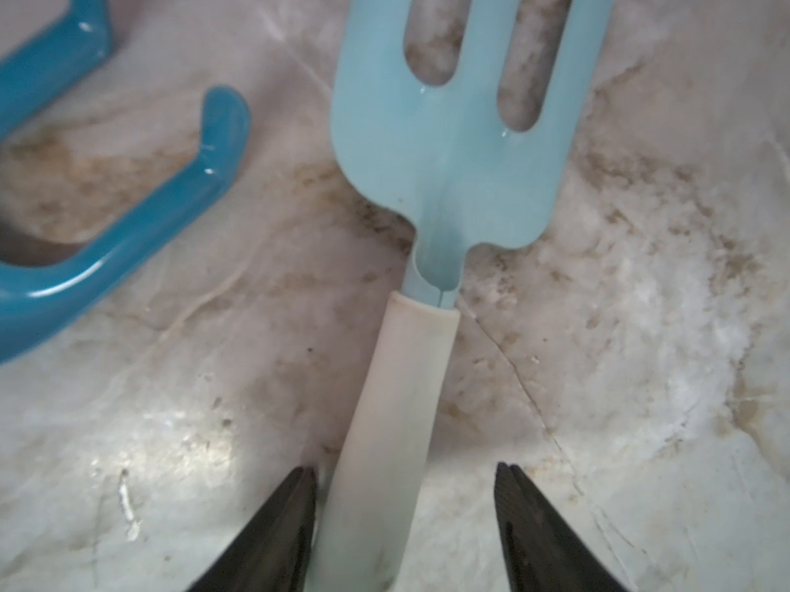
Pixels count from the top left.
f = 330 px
Given the wrist camera frame, should the end effector be moved up or down to point directly at the light-blue rake at (454,154)?

up

How should I move, left or right, to get my gripper in line with the light-blue rake at (454,154)?

right

How far should the end effector advance along its axis to be level with the light-blue rake at (454,154)? In inches, please. Just the number.

1.0

